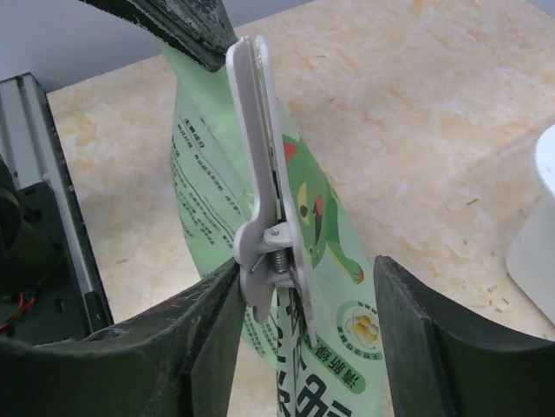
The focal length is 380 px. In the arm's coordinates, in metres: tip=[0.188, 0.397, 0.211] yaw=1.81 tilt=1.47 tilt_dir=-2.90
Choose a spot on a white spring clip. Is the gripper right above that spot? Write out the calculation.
White spring clip: pixel (259, 174)
Going straight down, the gripper lands at: (313, 262)
Error right in the image ≈ -0.018 m
Error up in the image ≈ 0.014 m
Image right, in the arm's axes = (cos(yaw), sin(yaw)) = (cos(1.81), sin(1.81)) = (-0.237, 0.972)
Image up, in the arm's axes = (-sin(yaw), cos(yaw)) = (-0.972, -0.237)
Move = error right * image right + error up * image up = -0.018 * (-0.237, 0.972) + 0.014 * (-0.972, -0.237) = (-0.009, -0.021) m
New position = tip + move = (0.188, 0.397) + (-0.009, -0.021) = (0.179, 0.376) m
Distance to move = sqrt((-0.009)^2 + (-0.021)^2) = 0.023 m
Lined up (within 0.02 m)? 0.023 >= 0.02, so no
